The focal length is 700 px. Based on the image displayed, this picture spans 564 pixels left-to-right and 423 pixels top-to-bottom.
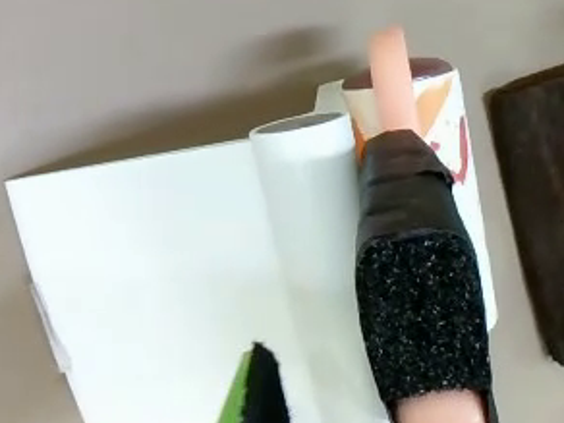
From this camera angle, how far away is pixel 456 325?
0.114 metres

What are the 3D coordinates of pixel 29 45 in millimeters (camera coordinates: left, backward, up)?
(84, -216, 52)

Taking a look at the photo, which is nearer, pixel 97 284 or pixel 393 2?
pixel 97 284

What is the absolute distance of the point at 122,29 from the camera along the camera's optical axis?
232mm

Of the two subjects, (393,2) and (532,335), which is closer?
(393,2)

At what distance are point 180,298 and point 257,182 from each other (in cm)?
4.6

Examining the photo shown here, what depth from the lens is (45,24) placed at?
21.8cm

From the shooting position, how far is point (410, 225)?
0.115 meters

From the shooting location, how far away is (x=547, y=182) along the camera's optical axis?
1.123 feet

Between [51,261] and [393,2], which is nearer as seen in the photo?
[51,261]

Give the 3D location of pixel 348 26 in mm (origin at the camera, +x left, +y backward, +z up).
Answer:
(-26, -279, 76)

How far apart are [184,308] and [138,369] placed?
30 millimetres

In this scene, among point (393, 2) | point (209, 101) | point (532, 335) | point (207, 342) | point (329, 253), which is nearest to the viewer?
point (329, 253)

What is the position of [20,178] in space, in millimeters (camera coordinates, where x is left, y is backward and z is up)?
(85, -218, 9)

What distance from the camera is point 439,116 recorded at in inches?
9.05

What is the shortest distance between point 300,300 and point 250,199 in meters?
0.032

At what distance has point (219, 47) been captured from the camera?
25.1cm

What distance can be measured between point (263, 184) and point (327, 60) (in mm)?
107

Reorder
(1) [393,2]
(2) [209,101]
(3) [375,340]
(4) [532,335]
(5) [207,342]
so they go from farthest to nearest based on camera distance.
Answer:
(4) [532,335]
(1) [393,2]
(2) [209,101]
(5) [207,342]
(3) [375,340]

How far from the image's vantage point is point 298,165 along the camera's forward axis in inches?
7.06

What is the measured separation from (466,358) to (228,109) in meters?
0.162

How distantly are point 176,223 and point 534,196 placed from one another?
0.677 feet

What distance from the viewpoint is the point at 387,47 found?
0.212 meters
